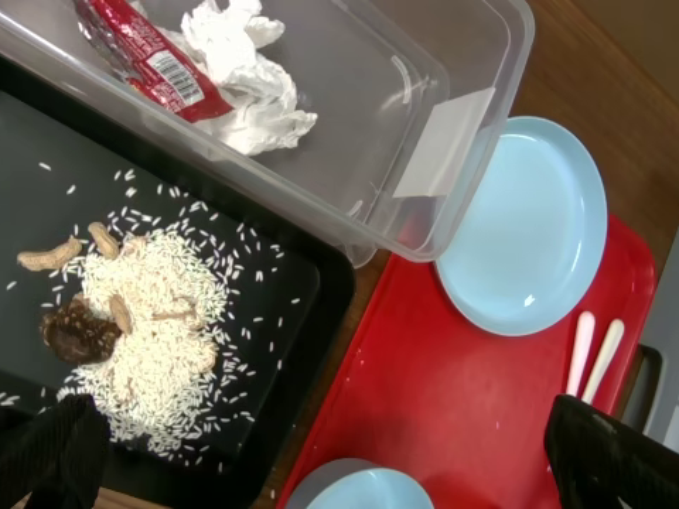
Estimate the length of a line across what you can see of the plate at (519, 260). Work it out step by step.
Actual size ~ 18.7 cm
Edge pixels: (485, 328), (579, 143)
Apparent size = sqrt((579 - 485)**2 + (328 - 143)**2) = 208 px
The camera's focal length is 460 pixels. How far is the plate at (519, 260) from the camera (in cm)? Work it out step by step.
Distance from the camera = focal length * actual size / apparent size = 460 * 18.7 / 208 = 41.4 cm
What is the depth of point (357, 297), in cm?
35.7
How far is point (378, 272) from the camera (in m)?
0.364
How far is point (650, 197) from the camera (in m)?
0.495
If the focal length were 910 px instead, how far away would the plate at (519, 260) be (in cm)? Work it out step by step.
Distance from the camera = focal length * actual size / apparent size = 910 * 18.7 / 208 = 81.8 cm
